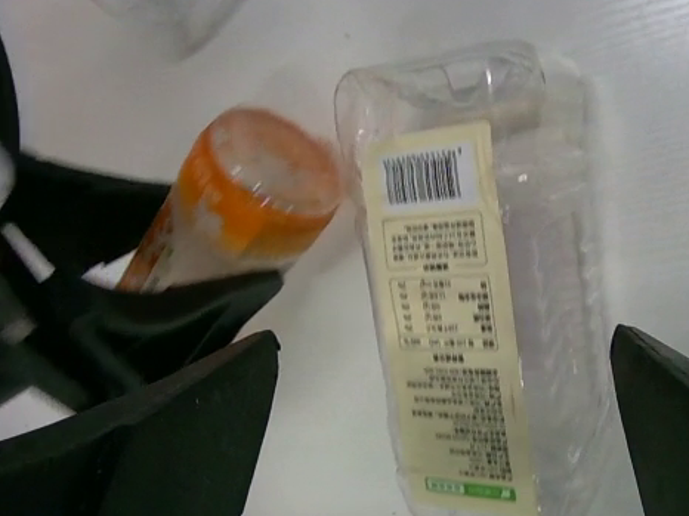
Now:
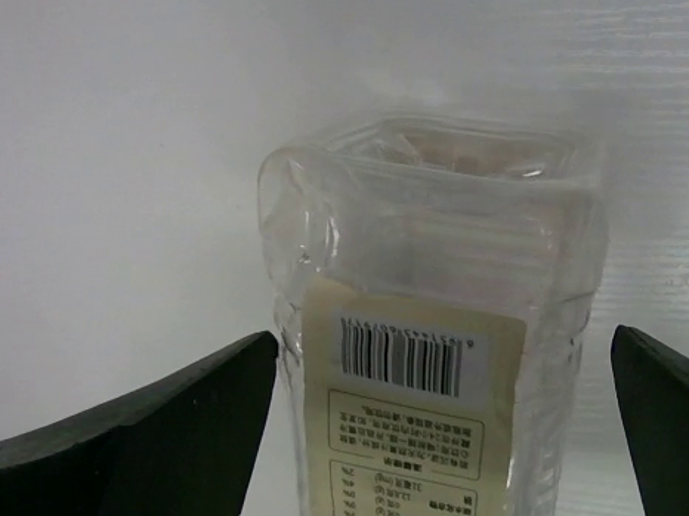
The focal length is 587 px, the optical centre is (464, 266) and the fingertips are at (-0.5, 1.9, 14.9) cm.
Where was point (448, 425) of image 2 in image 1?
[459, 221]
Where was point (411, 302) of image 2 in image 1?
[422, 136]
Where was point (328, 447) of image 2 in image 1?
[387, 269]
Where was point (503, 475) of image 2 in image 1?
[502, 252]
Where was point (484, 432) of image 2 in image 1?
[482, 219]
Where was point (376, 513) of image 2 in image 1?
[425, 320]
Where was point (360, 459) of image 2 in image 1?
[408, 271]
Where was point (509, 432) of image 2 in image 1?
[497, 211]
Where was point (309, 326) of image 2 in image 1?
[366, 175]
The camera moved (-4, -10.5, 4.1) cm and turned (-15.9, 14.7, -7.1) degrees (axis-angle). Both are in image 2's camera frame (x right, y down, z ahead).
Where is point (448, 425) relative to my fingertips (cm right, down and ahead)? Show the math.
In image 1: (459, 221)
Lens distortion: small
Corrected for the turn = (459, 221) rotated by (15.9, -14.7, 7.1) degrees = (316, 33)
Parallax in y = 33 − 425 = -392 px
Pixels from centre = 33 − 266 = -233 px
Depth = (focal length × move down − pixels from centre × move ahead) / parallax = (587 × (-10.5) − (-233) × 4.1) / (-392) = (-6163.5 − (-955.3)) / (-392) = -5208.2 / (-392) = 13.3 cm
Right of the camera = (x − centre x) × depth / focal length = (448 − 464) × 13.3 / 587 = -0.4 cm
Down from the camera = (y − centre y) × depth / focal length = (425 − 266) × 13.3 / 587 = 3.6 cm
Offset = (right, down, depth) − fingertips = (-0.4, 3.6, 13.3) − (-0.5, 1.9, 14.9) = (0.1, 1.7, -1.6) cm
Is that point where the fingertips would close? yes
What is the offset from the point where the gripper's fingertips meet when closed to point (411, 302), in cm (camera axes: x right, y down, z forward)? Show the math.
In image 1: (422, 136)
Lens distortion: small
Corrected for the turn = (422, 136) rotated by (15.9, -14.7, 7.1) degrees = (280, -80)
Parallax in y = -80 − 302 = -382 px
Pixels from centre = -80 − 266 = -346 px
Depth = (focal length × move down − pixels from centre × move ahead) / parallax = (587 × (-10.5) − (-346) × 4.1) / (-382) = (-6163.5 − (-1418.6)) / (-382) = -4744.9 / (-382) = 12.4 cm
Right of the camera = (x − centre x) × depth / focal length = (411 − 464) × 12.4 / 587 = -1.1 cm
Down from the camera = (y − centre y) × depth / focal length = (302 − 266) × 12.4 / 587 = 0.8 cm
Offset = (right, down, depth) − fingertips = (-1.1, 0.8, 12.4) − (-0.5, 1.9, 14.9) = (-0.6, -1.1, -2.5) cm
Is that point where the fingertips would close? no
